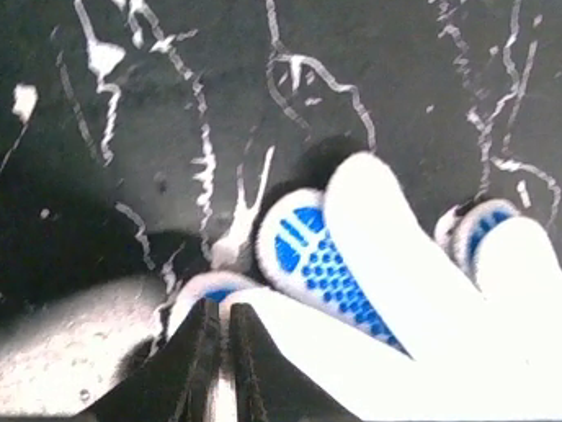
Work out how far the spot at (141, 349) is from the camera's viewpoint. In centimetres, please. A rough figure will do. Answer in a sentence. The distance from the camera to the spot at (141, 349) is 17 cm.
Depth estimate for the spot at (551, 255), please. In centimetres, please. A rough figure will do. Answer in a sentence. Along the camera's viewing axis, the spot at (551, 255) is 21 cm out.
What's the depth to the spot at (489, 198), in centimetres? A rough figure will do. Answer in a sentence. From where the picture was taken, the spot at (489, 198) is about 22 cm away.
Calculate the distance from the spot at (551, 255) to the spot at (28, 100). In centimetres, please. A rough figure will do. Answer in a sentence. From the spot at (551, 255) to the spot at (28, 100) it is 16 cm.
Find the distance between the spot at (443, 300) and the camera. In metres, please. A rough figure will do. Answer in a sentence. Relative to the camera, the spot at (443, 300) sits at a depth of 0.19 m.
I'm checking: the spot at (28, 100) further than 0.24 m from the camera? Nope.
